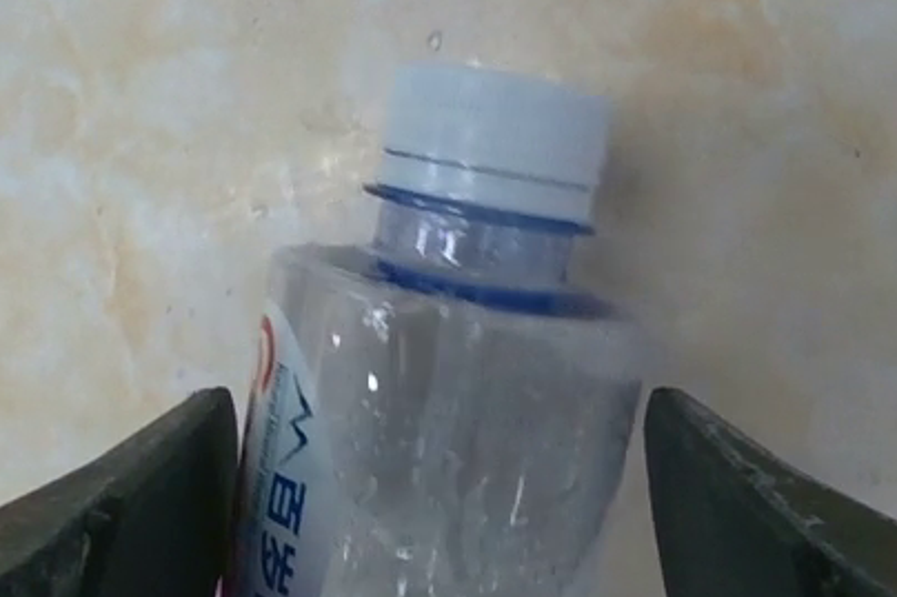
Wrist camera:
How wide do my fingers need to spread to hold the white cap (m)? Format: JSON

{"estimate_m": 0.017}

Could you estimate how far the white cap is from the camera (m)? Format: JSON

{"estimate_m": 0.121}

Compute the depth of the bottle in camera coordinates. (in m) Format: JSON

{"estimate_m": 0.116}

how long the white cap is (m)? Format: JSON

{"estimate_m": 0.029}

